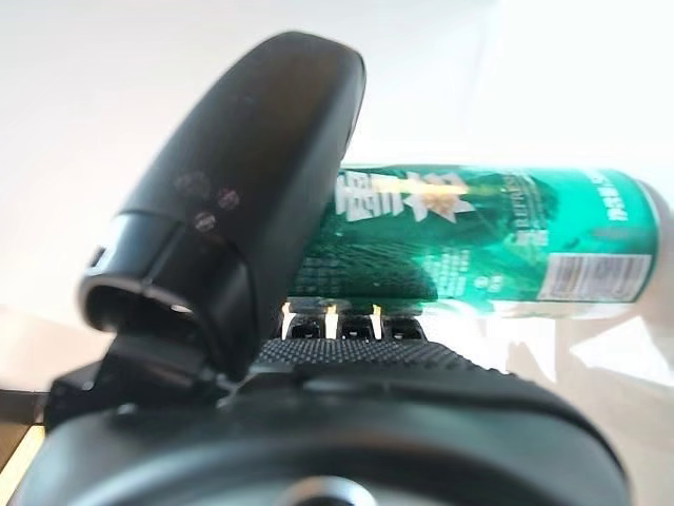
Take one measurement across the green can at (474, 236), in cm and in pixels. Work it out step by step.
Actual size ≈ 5.1 cm
Edge pixels: (472, 311), (476, 167)
Size in pixels = √((476 - 472)² + (311 - 167)²) = 144 px
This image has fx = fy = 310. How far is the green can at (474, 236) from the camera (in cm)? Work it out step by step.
Distance from the camera = focal length × actual size / size in pixels = 310 × 5.1 / 144 = 11.0 cm
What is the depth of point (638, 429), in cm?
12.6
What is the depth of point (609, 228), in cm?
10.6
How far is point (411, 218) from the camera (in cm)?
10.3
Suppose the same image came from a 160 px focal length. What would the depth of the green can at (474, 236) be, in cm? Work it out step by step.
Distance from the camera = focal length × actual size / size in pixels = 160 × 5.1 / 144 = 5.7 cm
